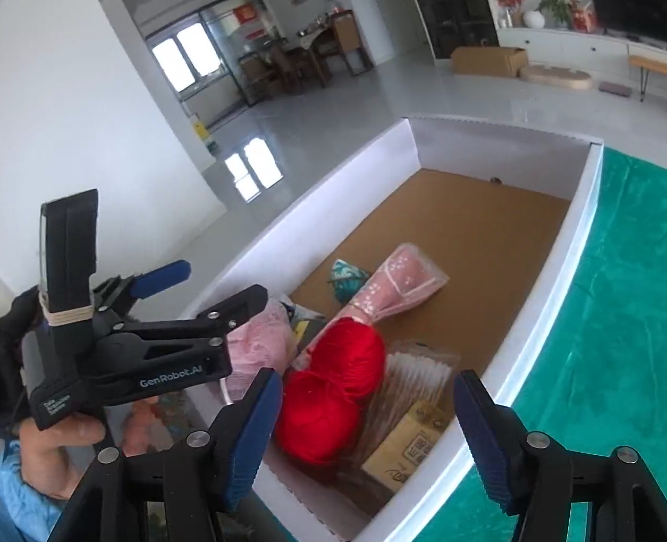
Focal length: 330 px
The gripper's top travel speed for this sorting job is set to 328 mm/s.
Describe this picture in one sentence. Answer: Black grippers are held near a shallow white-sided box with red yarn and wrapped items in it, in a room with a shiny floor.
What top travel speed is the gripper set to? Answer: 328 mm/s
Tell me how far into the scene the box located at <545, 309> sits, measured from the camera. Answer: 16.9 cm
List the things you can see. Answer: Black grippers, a hand, a large open box, red yarn, wrapped items, a green surface, a dining table, chairs, a window and a white cabinet.
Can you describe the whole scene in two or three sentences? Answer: A shallow box with white sides and a brown bottom holds red yarn, a pink wrapped item, a small teal bundle and some plastic-wrapped things. Black gripper fingers with blue pads reach in at the bottom of the view, and a person's hand holds another black gripper on the left. Behind the box are a glossy floor, a dining table with chairs, and a white cabinet.
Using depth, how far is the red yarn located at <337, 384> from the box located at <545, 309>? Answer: 15.5 cm
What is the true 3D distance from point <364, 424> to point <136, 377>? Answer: 18.3 cm
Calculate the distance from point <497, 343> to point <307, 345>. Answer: 16.8 cm
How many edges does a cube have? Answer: 12 edges
